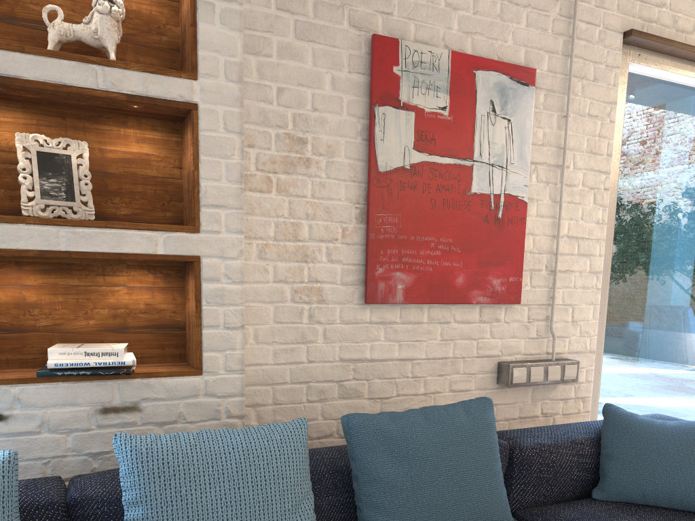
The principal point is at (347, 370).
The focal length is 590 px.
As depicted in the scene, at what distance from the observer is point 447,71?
7.33 ft

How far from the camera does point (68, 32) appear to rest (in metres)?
1.64

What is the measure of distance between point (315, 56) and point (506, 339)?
53.4 inches

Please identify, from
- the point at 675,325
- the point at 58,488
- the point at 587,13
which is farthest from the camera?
the point at 675,325

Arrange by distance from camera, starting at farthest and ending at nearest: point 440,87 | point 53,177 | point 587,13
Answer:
point 587,13
point 440,87
point 53,177

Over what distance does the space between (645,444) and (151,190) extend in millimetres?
1930

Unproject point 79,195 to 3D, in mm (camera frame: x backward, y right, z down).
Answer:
(-1723, -780, -510)

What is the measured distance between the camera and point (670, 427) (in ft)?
7.18

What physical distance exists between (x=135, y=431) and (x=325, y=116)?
126 centimetres

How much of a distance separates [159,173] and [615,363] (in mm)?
2351

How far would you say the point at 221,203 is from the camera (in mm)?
1816

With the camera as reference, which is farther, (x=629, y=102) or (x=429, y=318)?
(x=629, y=102)

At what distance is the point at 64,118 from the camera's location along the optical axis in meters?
1.76

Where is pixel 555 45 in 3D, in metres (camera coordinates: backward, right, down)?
(-2.46, 0.87, -1.36)

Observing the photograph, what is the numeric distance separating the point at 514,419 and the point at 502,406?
0.10m

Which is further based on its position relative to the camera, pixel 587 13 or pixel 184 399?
pixel 587 13

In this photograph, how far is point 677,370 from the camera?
10.6 feet

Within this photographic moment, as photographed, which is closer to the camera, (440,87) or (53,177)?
(53,177)

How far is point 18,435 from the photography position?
1.68 metres

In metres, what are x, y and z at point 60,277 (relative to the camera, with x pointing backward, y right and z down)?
(-1.81, -0.88, -0.29)

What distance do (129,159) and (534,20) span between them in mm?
1722

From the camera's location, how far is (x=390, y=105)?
2.15m

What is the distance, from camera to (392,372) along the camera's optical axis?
237cm
